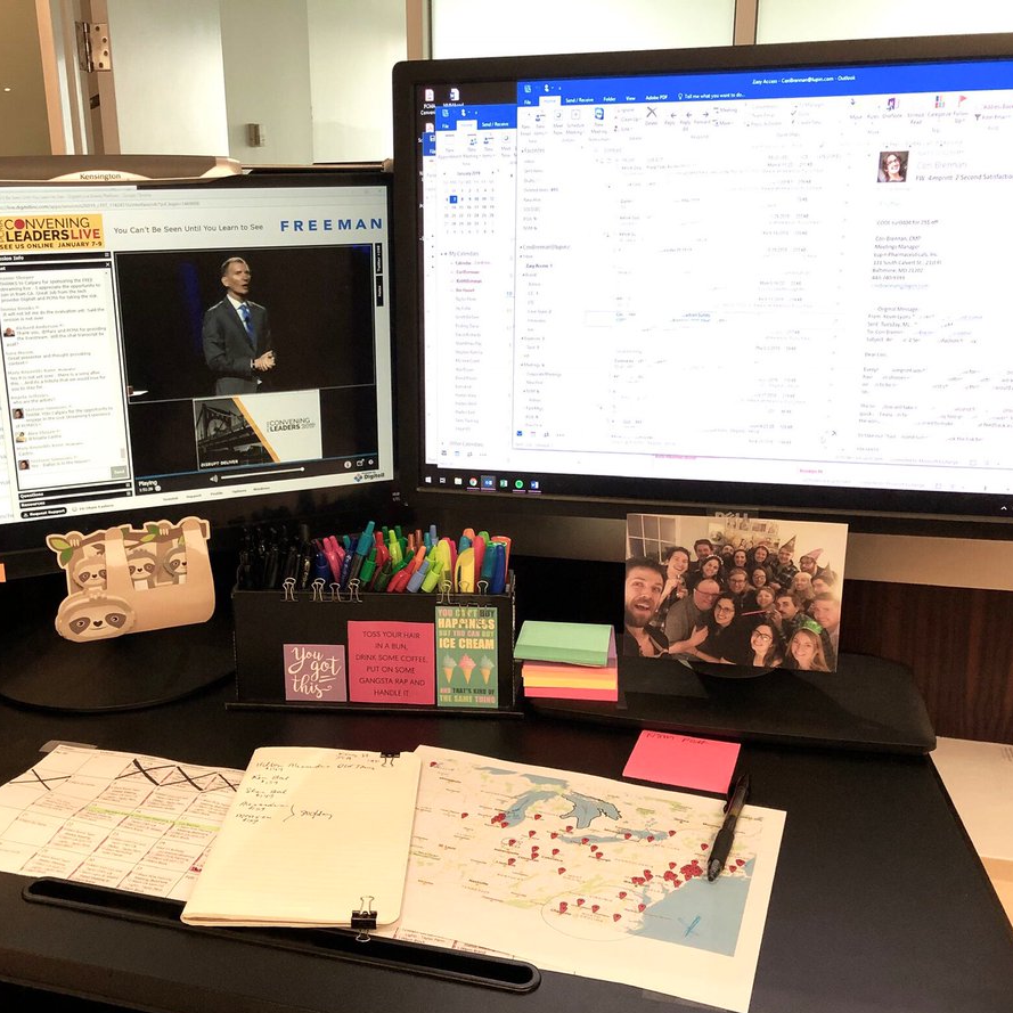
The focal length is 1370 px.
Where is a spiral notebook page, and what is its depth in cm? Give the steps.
Pixel: (312, 841)
Endpoints: (180, 915), (418, 773)
Apparent span = sqrt((418 - 180)^2 + (915 - 773)^2) = 277 px
Physical span ≈ 17.3 cm
Distance from the camera = focal length * physical span / apparent span = 1370 * 17.3 / 277 = 85.6 cm
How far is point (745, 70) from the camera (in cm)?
93.3
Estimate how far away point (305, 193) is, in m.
1.064
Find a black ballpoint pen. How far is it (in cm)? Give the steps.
Pixel: (727, 827)
Endpoints: (710, 881), (745, 773)
Apparent span = sqrt((745 - 710)^2 + (881 - 773)^2) = 114 px
Physical span ≈ 7.1 cm
Distance from the camera = focal length * physical span / apparent span = 1370 * 7.1 / 114 = 85.3 cm
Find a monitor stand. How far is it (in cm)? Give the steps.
Pixel: (766, 704)
Endpoints: (533, 699), (924, 710)
Apparent span = sqrt((924 - 533)^2 + (710 - 699)^2) = 391 px
Physical span ≈ 28.9 cm
Distance from the camera = focal length * physical span / apparent span = 1370 * 28.9 / 391 = 101.3 cm
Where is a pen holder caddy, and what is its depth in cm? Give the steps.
Pixel: (374, 651)
Endpoints: (237, 645), (511, 654)
Apparent span = sqrt((511 - 237)^2 + (654 - 645)^2) = 274 px
Physical span ≈ 20.3 cm
Distance from the camera = focal length * physical span / apparent span = 1370 * 20.3 / 274 = 101.5 cm
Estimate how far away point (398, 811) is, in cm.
88.5
